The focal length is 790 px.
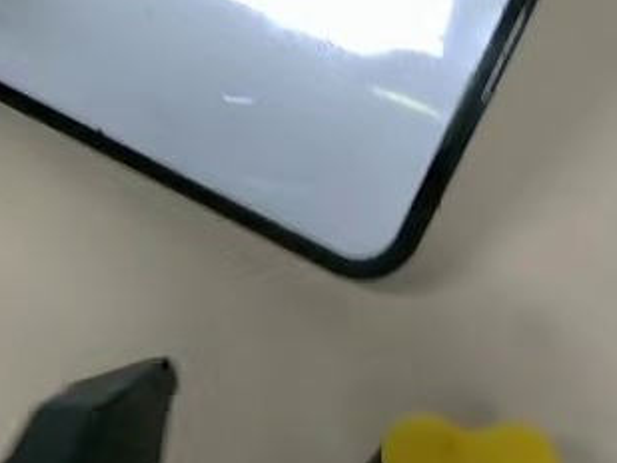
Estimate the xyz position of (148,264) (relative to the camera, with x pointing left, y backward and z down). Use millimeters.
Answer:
(38, -190, 8)

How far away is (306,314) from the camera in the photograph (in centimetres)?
18.3

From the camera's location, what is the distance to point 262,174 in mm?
182

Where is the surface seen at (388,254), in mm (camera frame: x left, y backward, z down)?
(-18, -176, 5)

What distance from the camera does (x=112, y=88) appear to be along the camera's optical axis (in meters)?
0.192

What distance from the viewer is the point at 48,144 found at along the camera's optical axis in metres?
0.204

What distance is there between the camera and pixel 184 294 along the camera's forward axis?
0.610ft

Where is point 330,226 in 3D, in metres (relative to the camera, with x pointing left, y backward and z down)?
(-0.005, -0.178, -0.001)

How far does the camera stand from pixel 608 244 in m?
0.185

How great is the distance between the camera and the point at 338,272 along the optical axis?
0.585 ft

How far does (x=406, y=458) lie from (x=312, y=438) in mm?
33

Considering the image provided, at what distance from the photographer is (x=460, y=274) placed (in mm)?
185

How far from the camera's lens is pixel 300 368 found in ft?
0.579

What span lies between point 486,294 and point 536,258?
0.015 metres
